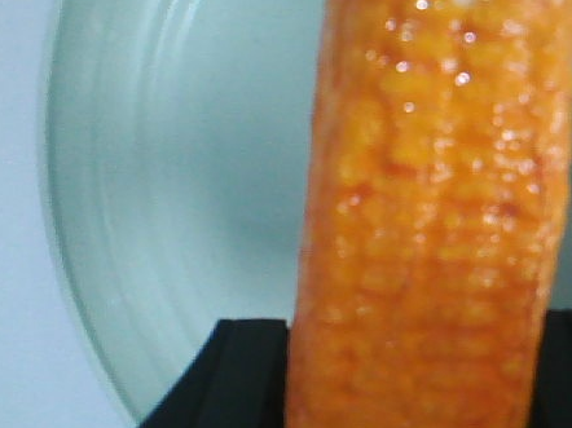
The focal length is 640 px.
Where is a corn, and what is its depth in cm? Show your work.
Pixel: (441, 148)
Opposite edges: (308, 193), (563, 219)
Apparent size = √((563 - 308)² + (219 - 193)²) = 256 px
Physical size ≈ 3.5 cm
Distance from the camera = focal length · physical size / apparent size = 640 · 3.5 / 256 = 8.8 cm
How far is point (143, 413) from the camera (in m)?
0.162
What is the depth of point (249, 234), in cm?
17.0
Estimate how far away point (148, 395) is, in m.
0.164
